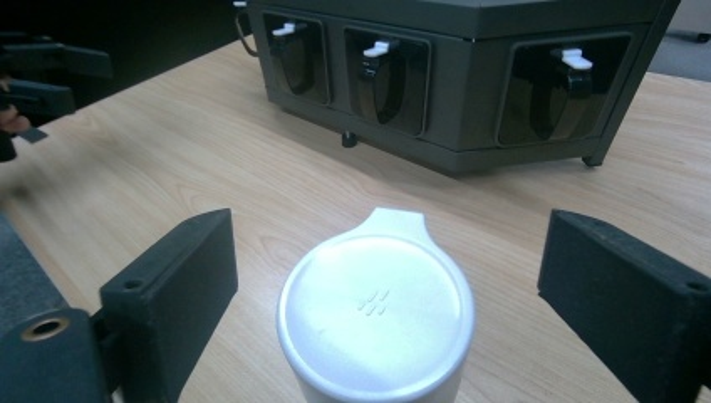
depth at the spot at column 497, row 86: 29.0 cm
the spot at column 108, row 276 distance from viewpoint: 32.7 cm
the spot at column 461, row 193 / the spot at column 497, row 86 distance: 10.9 cm
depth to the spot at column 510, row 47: 27.1 cm
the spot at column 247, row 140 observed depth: 47.1 cm
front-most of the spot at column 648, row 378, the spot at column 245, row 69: the spot at column 648, row 378
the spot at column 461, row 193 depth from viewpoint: 35.9 cm
